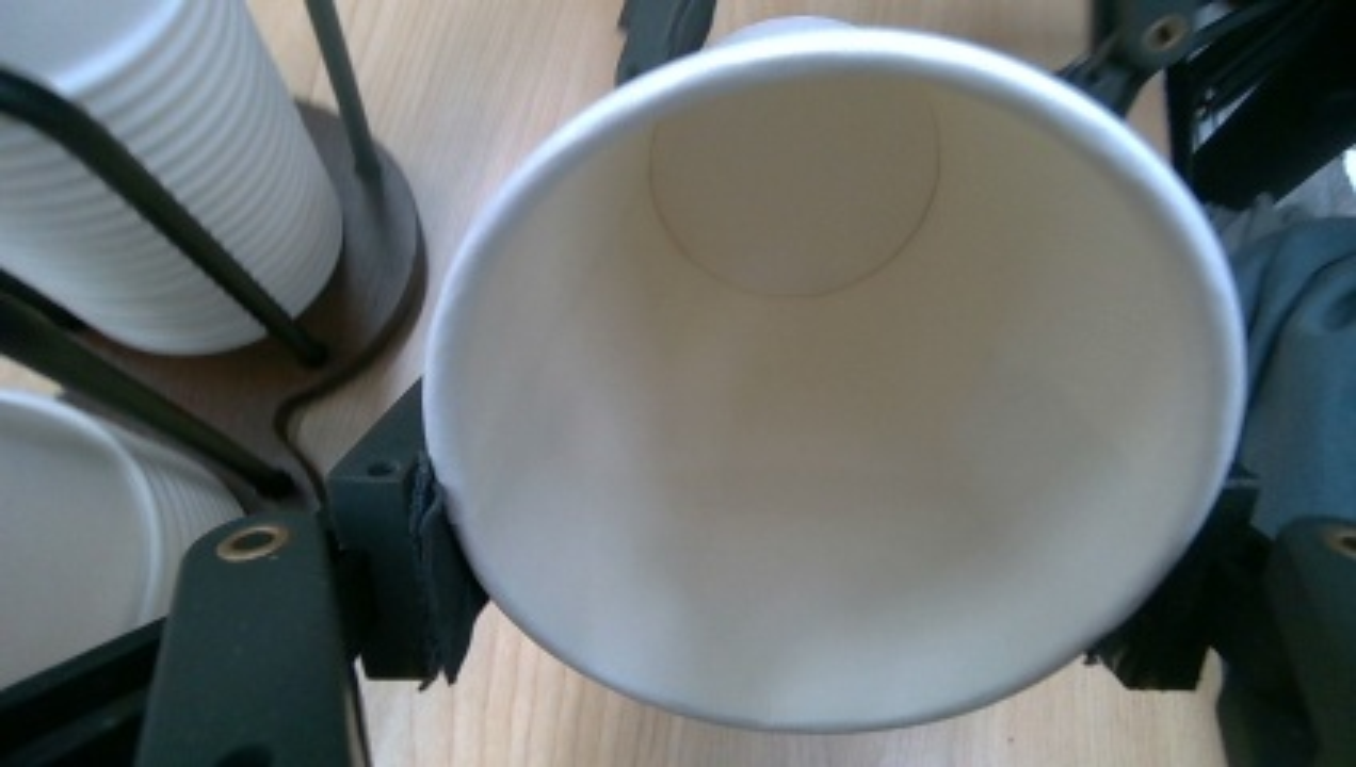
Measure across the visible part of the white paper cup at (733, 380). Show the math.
Real span ≈ 7.5 cm
Edges: (426, 380), (1242, 380)
Span in pixels = 1242 - 426 = 816 px
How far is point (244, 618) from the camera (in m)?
0.056
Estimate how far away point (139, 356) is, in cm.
19.0
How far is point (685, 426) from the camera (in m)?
0.102
